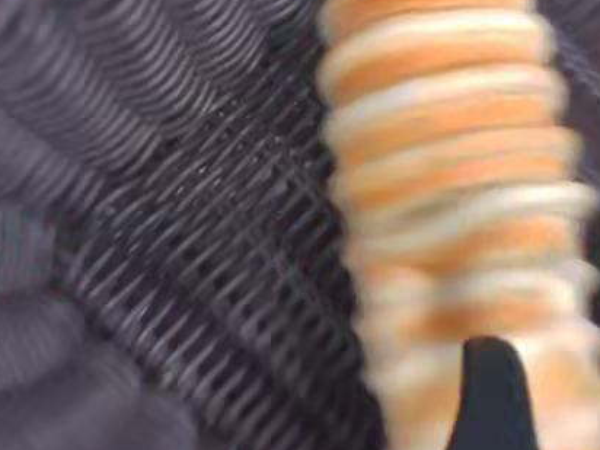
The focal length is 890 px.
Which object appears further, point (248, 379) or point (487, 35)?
point (248, 379)

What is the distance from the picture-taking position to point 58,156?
267mm

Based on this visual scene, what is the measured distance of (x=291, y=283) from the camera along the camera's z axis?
0.271 meters

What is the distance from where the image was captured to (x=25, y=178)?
267 mm

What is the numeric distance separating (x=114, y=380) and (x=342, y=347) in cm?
6.7

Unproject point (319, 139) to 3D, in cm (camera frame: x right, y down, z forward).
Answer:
(0.6, -2.7, 27.7)

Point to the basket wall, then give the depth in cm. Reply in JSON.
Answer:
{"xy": [118, 130], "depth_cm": 26.9}

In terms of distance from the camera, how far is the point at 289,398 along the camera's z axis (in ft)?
0.886

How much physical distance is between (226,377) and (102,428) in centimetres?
3.9

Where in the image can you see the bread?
(459, 160)

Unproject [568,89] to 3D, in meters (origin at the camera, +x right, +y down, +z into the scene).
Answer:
(0.087, -0.044, 0.284)

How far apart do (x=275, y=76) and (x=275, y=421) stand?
0.105 meters

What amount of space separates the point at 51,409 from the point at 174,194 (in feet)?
0.227

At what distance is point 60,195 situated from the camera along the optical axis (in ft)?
0.878

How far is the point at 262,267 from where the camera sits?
0.272 metres

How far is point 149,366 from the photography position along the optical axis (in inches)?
10.49

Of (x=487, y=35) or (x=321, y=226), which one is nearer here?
(x=487, y=35)

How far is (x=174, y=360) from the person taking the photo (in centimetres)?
26.7

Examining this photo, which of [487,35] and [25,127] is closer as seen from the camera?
[487,35]
